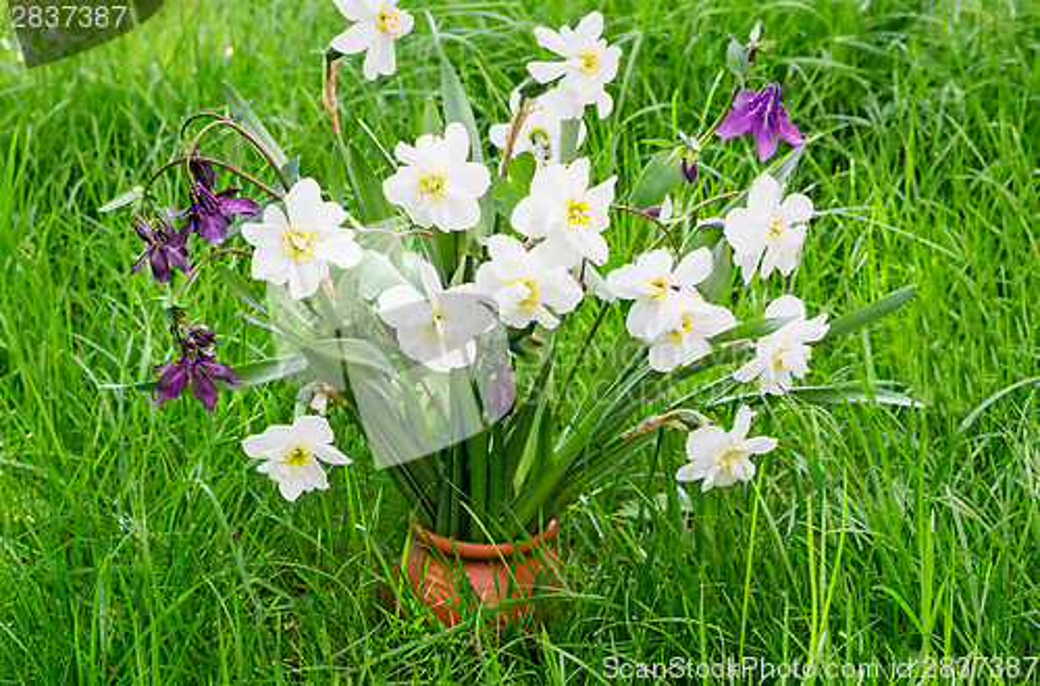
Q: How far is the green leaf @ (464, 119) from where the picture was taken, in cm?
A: 102.7
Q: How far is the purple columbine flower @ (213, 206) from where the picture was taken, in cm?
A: 93.1
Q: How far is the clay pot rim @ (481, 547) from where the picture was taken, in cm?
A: 104.4
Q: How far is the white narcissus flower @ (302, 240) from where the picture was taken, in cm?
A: 89.2
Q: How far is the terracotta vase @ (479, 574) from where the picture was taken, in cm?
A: 105.0
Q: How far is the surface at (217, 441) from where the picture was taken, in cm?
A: 117.9
